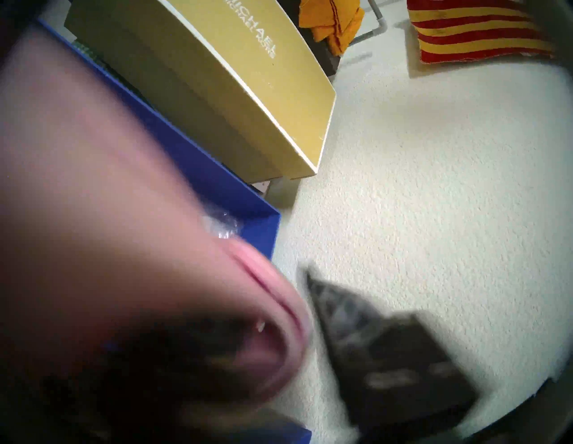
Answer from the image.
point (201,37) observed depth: 13.3 centimetres
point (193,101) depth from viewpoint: 18.5 centimetres
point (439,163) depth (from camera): 23.3 centimetres
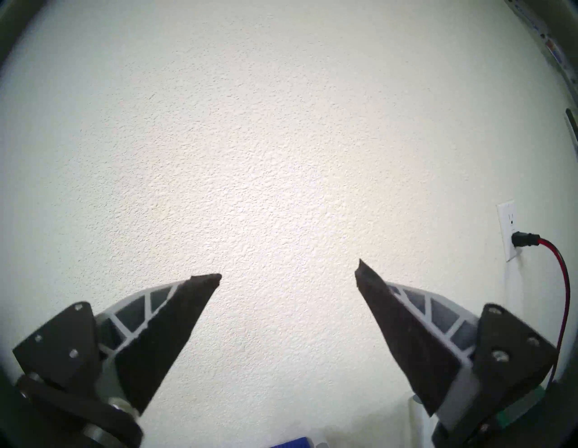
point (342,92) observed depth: 32.2 centimetres
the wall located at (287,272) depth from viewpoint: 28.2 centimetres
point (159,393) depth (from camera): 23.9 centimetres
